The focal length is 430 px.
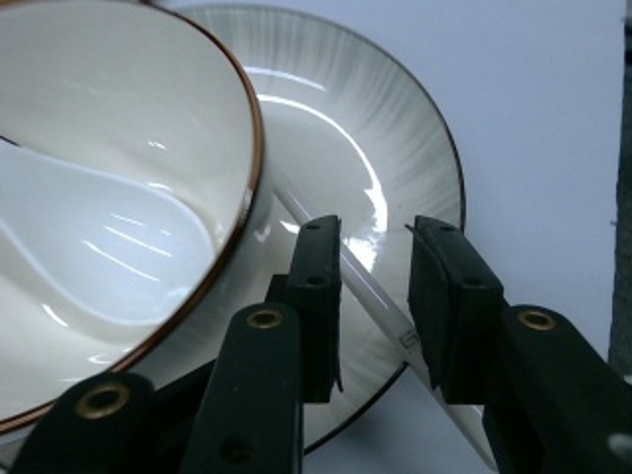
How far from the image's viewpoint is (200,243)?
13.5cm

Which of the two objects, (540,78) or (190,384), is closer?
(190,384)

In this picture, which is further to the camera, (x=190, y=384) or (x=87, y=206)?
(x=87, y=206)

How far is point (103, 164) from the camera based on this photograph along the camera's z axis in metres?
0.15

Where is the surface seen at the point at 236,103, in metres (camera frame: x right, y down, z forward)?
(-0.020, -0.034, 0.111)

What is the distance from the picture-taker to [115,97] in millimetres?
141

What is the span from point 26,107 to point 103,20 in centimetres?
4.0

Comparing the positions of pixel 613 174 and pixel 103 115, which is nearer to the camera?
pixel 103 115

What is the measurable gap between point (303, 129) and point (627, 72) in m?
1.22

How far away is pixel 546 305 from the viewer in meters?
0.15

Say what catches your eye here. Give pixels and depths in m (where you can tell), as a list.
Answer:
- plate chopstick [370,287]
- bowl [117,97]: 0.141 m
- white spoon [87,224]: 0.131 m

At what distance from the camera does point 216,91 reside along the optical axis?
11.9 centimetres

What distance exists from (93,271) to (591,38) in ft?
0.79

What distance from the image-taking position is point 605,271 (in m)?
0.15

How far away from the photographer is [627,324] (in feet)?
2.53

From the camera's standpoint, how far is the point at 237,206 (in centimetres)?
14.0

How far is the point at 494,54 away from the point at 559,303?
0.12 metres

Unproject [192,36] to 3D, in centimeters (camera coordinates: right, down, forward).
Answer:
(-3.2, -5.3, 11.5)
